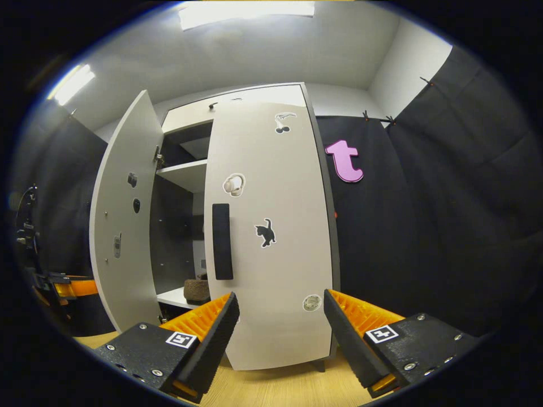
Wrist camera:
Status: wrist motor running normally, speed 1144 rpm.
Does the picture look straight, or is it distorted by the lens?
Distorted, with a strong fisheye curve

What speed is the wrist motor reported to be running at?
1144 rpm

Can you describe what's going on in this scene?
A pale cabinet decorated with stickers, including a black cat, stands with its left door open, showing shelves inside. Black curtains hang around it, with a pink letter t on the right. Two dark gripper fingers with orange parts reach in from the bottom of the view.

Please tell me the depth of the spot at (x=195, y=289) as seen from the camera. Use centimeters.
39.7

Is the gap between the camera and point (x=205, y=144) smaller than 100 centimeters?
Yes.

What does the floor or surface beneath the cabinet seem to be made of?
Light-coloured wood

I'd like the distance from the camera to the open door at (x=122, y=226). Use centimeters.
33.7

